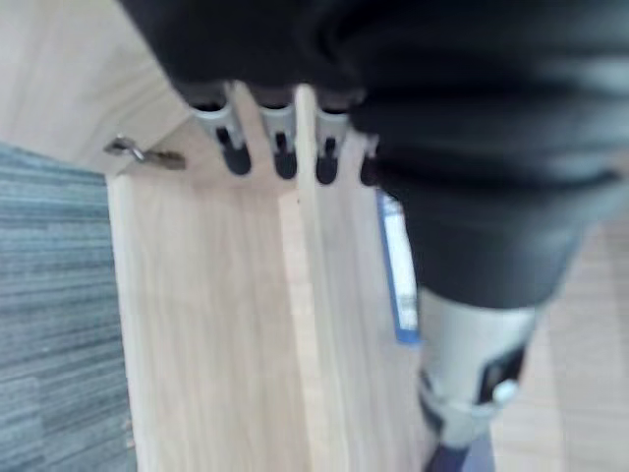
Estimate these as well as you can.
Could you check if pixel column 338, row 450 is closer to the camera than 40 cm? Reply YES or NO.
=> YES
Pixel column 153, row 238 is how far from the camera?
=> 52.6 cm.
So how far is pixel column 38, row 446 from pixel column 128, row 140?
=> That's roughly 46.0 cm.
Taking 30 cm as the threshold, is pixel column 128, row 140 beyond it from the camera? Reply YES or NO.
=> YES
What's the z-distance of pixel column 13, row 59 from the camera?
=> Pixel column 13, row 59 sits about 25.7 cm away.
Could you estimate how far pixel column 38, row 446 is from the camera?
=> Roughly 42.2 cm.
